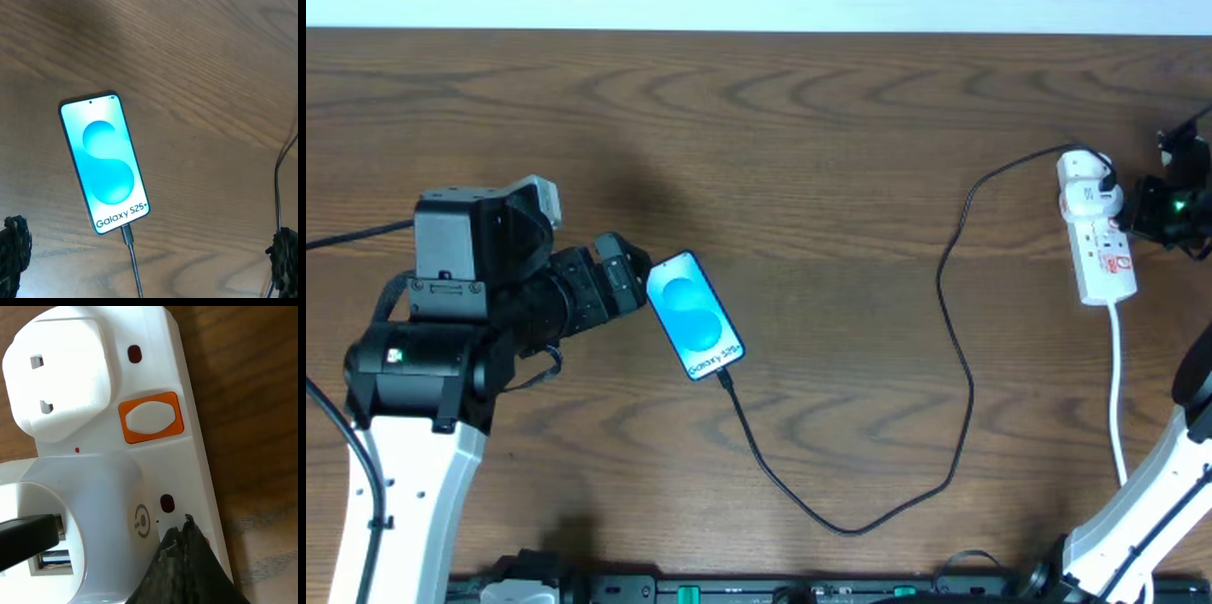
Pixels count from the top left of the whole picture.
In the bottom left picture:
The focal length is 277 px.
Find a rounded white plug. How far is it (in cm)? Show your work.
Position in the image: (61, 375)
Edges: (45, 321), (71, 433)
Size in the image = √((71 - 45)² + (433 - 321)²) = 115 px
Real size ≈ 4.4 cm
Distance = focal length · real size / size in the image = 277 · 4.4 / 115 = 10.6 cm
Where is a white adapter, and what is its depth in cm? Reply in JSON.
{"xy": [45, 510], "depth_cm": 7.2}
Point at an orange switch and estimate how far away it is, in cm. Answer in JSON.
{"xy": [150, 417], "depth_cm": 9.9}
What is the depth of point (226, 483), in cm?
11.5
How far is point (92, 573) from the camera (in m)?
0.071
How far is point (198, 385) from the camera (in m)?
0.116
